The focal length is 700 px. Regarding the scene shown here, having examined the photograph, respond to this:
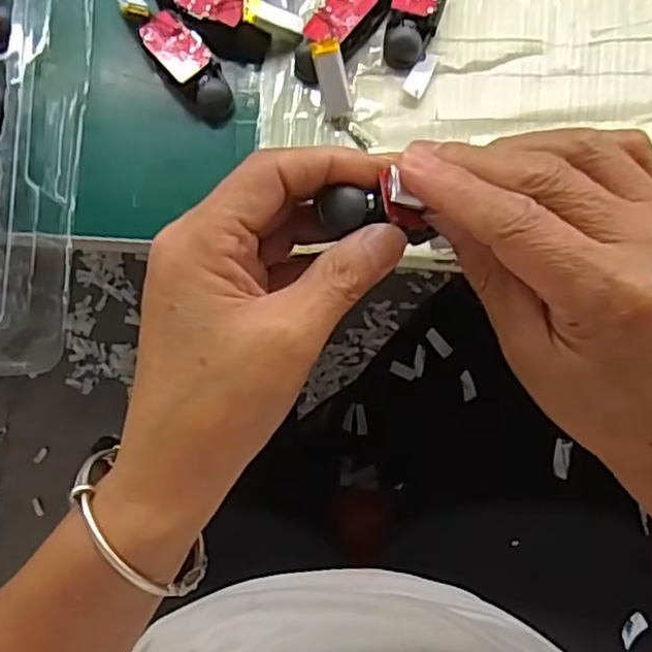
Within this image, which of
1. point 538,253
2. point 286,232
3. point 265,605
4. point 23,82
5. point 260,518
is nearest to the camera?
point 538,253

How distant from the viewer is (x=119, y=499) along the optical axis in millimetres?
237

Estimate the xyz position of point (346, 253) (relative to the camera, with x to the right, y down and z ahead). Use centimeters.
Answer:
(0.7, -2.5, 24.5)

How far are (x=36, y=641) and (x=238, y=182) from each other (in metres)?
0.18

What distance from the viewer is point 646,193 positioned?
0.769 ft

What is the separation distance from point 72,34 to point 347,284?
0.720 feet

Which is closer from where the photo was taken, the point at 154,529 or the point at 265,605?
the point at 154,529

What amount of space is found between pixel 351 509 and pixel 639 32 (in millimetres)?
402

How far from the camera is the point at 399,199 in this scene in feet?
0.82

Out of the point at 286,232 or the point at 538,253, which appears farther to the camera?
the point at 286,232

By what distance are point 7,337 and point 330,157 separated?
171 mm

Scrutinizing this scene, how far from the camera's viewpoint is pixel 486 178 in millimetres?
235

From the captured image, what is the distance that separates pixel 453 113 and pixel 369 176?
0.12 m

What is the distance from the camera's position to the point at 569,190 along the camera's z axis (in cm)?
22.6

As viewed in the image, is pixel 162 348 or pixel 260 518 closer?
pixel 162 348

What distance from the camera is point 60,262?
338mm

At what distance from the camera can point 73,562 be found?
0.777 ft

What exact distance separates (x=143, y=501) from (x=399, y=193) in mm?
138

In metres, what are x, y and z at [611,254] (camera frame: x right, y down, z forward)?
(0.086, -0.021, 0.217)

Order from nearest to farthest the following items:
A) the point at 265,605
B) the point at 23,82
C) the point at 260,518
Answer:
the point at 23,82, the point at 265,605, the point at 260,518

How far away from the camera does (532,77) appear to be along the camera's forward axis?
0.36 meters

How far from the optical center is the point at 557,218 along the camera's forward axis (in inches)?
8.83

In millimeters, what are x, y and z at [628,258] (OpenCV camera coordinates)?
(91, -20, 216)
